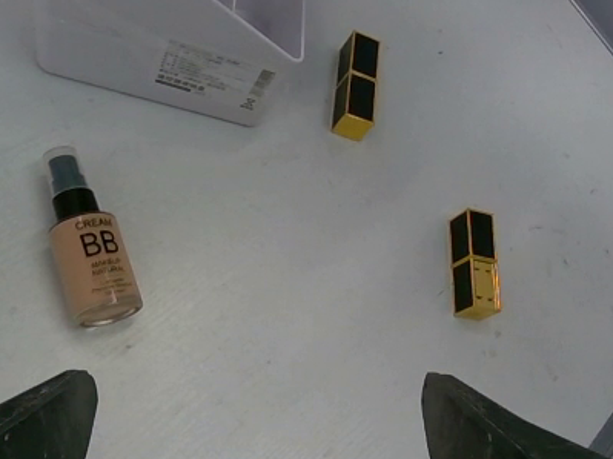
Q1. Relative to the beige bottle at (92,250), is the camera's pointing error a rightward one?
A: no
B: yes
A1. B

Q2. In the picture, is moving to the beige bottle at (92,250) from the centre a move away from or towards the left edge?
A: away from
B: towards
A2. B

